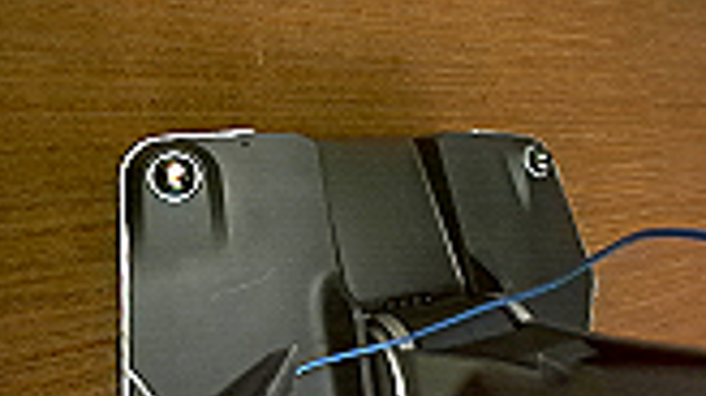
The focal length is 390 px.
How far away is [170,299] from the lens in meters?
0.401

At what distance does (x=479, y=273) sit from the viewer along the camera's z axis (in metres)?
0.534

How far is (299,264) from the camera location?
45.0 cm

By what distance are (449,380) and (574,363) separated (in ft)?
0.317

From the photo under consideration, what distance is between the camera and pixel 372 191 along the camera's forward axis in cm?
56.1

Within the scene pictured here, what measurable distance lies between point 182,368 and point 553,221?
1.823 ft

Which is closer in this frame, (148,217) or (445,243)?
(148,217)

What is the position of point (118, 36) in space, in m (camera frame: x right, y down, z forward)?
(-0.381, -0.263, 0.634)

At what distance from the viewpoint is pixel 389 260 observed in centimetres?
52.3

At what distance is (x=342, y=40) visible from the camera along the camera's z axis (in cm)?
78.4

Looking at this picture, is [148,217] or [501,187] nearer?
[148,217]

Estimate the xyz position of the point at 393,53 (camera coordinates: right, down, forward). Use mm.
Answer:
(81, -288, 780)

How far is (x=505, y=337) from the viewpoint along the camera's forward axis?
1.186ft

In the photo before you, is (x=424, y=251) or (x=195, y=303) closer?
(x=195, y=303)

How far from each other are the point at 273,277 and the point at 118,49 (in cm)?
46.1

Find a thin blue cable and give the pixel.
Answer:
(488, 307)

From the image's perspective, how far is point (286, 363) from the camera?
4.31 inches

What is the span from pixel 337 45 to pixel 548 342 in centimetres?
64.8
